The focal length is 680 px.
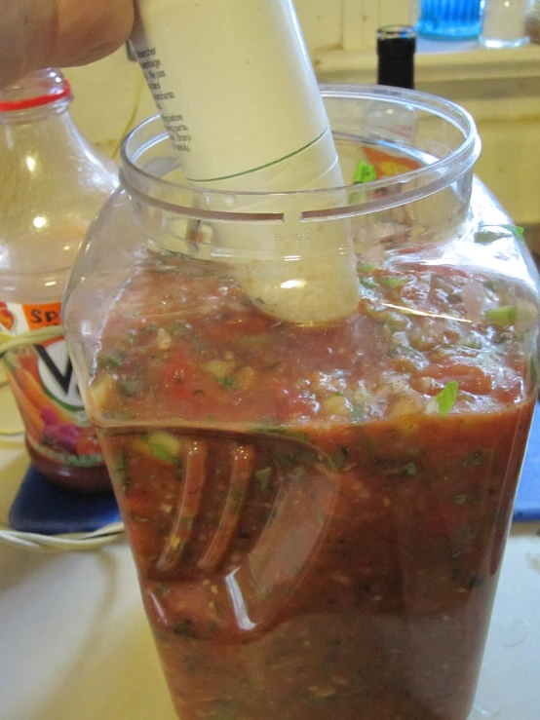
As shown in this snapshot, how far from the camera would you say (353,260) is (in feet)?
1.22

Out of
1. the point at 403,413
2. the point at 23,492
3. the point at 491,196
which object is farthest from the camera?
the point at 23,492

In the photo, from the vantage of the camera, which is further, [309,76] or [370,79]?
[370,79]

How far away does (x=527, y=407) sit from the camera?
1.15 feet

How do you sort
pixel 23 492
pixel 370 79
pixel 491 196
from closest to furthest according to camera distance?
pixel 491 196, pixel 23 492, pixel 370 79

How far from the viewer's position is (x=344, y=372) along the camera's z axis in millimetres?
346

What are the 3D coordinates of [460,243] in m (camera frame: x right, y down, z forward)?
(0.11, -0.07, 0.40)

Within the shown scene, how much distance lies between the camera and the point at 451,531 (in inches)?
14.8

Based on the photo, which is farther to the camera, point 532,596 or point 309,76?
point 532,596

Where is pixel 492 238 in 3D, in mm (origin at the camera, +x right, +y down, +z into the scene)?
(136, -75, 415)

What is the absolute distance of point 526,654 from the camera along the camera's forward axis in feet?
1.64

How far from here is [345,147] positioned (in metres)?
0.56

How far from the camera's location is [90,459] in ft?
2.08

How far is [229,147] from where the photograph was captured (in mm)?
343

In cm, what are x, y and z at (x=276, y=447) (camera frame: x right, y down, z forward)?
(0, 5, 35)

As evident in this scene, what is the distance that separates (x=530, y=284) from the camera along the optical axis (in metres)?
0.38

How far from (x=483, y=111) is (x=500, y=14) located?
0.40ft

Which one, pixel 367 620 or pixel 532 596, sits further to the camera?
pixel 532 596

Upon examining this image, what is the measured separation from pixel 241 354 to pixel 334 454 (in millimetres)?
72

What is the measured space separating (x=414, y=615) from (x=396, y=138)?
352 mm

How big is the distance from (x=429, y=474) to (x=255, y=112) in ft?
0.67

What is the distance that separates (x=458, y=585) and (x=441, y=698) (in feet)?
0.34

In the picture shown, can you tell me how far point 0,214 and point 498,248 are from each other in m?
0.45
